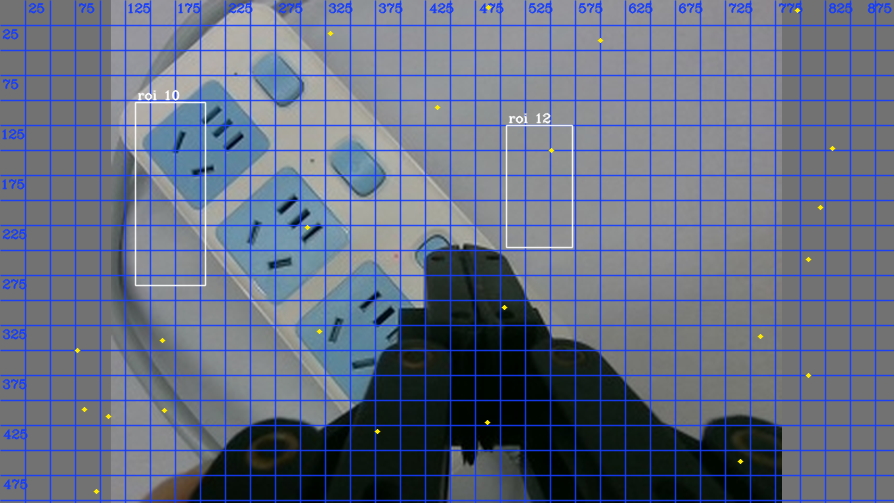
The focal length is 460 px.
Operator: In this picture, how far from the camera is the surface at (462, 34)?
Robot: The distance from the camera to the surface at (462, 34) is 18.0 cm.
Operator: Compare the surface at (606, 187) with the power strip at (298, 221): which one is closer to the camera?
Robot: Of the surface at (606, 187) and the power strip at (298, 221), the shallower in depth is the power strip at (298, 221).
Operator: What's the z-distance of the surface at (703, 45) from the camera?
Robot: The surface at (703, 45) lies at roughly 17.8 cm from the camera.
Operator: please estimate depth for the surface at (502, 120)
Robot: The distance between the lens and the surface at (502, 120) is 17.6 cm.
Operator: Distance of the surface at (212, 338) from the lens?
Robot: The distance between the camera and the surface at (212, 338) comes out to 17.0 cm.
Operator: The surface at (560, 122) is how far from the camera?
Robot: The photo places the surface at (560, 122) at a depth of 17.6 cm.
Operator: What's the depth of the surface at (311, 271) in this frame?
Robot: The surface at (311, 271) has a depth from the camera of 14.3 cm.
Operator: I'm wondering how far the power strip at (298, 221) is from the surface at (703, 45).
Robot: The direct distance between the surface at (703, 45) and the power strip at (298, 221) works out to 16.6 cm.
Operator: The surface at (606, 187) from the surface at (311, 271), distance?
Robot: The 3D distance between the surface at (606, 187) and the surface at (311, 271) comes to 11.2 cm.
